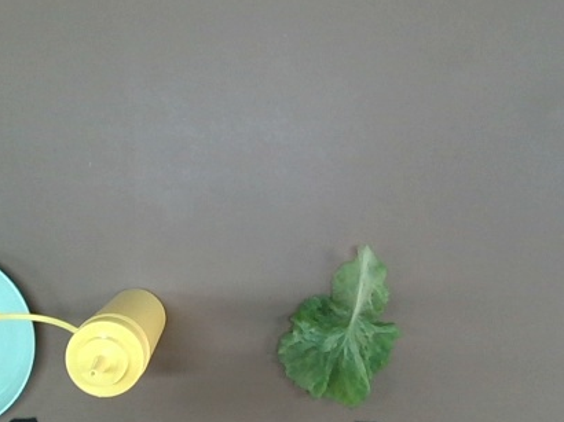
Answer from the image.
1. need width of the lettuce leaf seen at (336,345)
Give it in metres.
0.109
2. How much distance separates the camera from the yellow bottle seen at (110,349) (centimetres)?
41.0
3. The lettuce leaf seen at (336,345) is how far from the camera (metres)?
0.560
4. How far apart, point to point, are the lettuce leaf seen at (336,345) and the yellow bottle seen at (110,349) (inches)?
9.9
